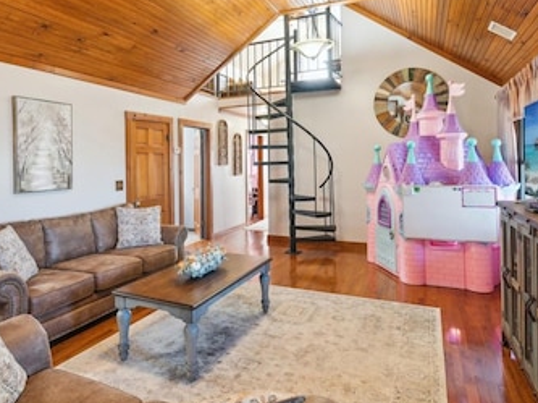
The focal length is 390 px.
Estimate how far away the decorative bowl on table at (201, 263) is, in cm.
291.3
